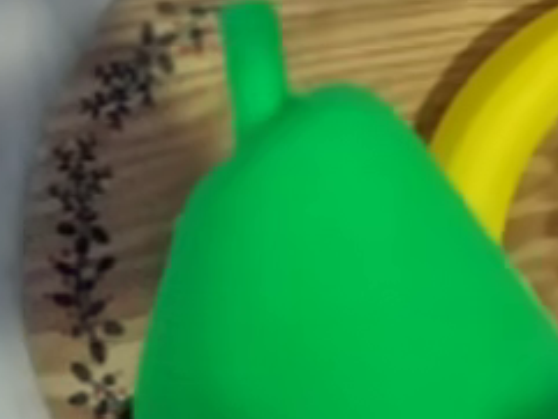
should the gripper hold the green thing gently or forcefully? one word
gently

camera to the spot at pixel 89,285 distance pls
Roughly 0.332 m from the viewpoint.

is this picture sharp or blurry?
it's fairly blurry, with soft edges all over.

Is distance camera to the board at 126,77 smaller than 0.53 m? (Y/N)
Y

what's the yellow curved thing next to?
it's next to the green pear-shaped object, on its right.

